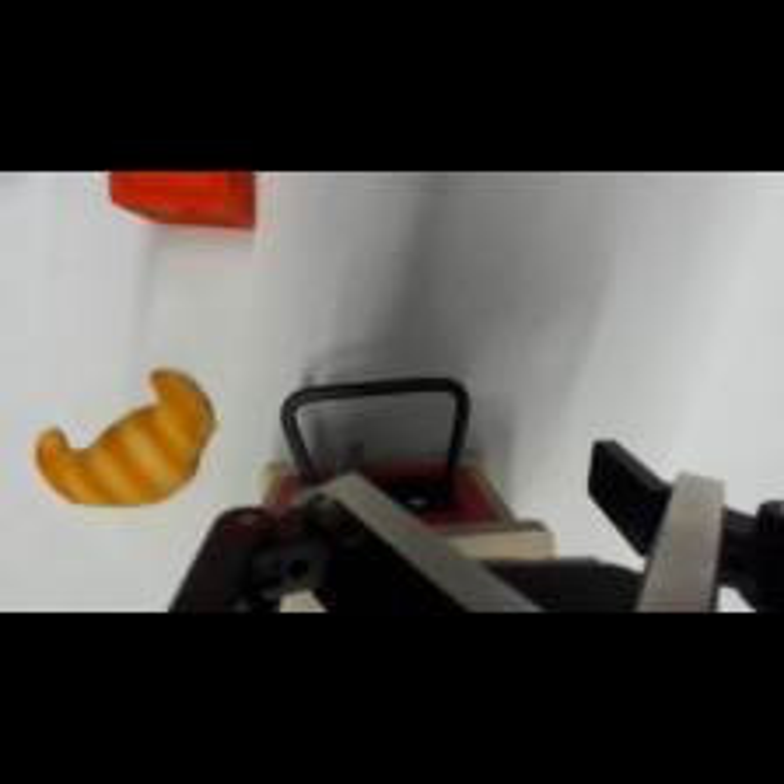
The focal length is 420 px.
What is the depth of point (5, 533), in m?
0.283
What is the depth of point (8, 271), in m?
0.253
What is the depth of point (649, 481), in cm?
11.6
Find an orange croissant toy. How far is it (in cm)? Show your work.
Pixel: (148, 456)
Edges: (56, 493), (209, 409)
Size in pixels = √((209 − 56)² + (493 − 409)²) = 175 px
True size ≈ 10.7 cm
Depth = focal length × true size ÷ size in pixels = 420 × 10.7 ÷ 175 = 25.7 cm
